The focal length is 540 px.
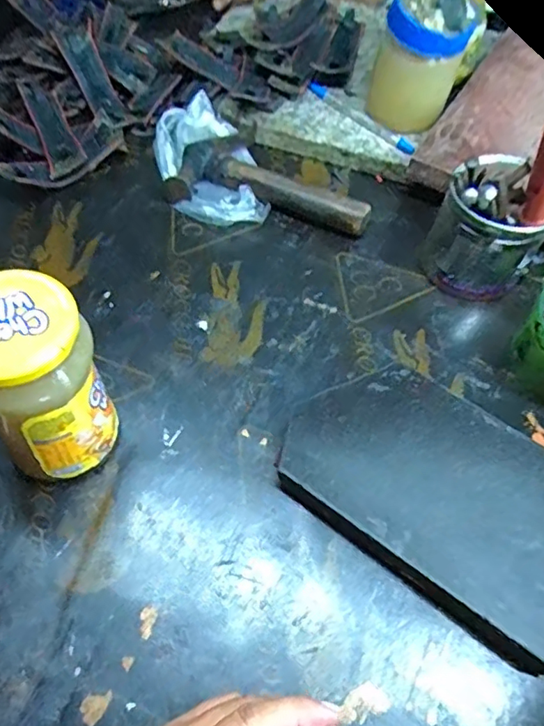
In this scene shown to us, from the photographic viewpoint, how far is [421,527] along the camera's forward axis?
13.77 inches

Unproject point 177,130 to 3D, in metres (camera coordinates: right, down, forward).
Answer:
(-0.093, -0.216, 0.542)

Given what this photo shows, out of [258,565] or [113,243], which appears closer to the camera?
[258,565]

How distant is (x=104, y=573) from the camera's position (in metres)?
0.329

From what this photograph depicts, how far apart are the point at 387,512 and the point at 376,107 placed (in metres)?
0.412

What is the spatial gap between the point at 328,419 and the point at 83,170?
34.8 cm

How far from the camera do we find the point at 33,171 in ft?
1.685

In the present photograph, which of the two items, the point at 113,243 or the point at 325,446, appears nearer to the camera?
the point at 325,446

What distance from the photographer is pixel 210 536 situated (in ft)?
1.153

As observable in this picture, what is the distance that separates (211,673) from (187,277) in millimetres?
317

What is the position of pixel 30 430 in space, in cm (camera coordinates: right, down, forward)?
(-14.2, 4.0, 30.2)

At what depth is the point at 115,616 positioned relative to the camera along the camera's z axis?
1.030ft

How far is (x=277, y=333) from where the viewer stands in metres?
0.456

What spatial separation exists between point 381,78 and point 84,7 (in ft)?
1.201

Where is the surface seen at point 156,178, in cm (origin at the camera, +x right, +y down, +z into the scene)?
(-11.4, -17.3, 53.9)

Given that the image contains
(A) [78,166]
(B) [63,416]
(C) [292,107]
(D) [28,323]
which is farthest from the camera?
(C) [292,107]

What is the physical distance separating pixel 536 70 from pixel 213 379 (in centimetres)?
47.5

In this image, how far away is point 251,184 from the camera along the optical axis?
52.8cm

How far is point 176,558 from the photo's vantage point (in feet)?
1.113

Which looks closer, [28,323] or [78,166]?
[28,323]

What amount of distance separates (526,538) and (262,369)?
216 mm

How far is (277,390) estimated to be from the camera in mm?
426

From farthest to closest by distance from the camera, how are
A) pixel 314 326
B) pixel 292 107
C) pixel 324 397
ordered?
1. pixel 292 107
2. pixel 314 326
3. pixel 324 397
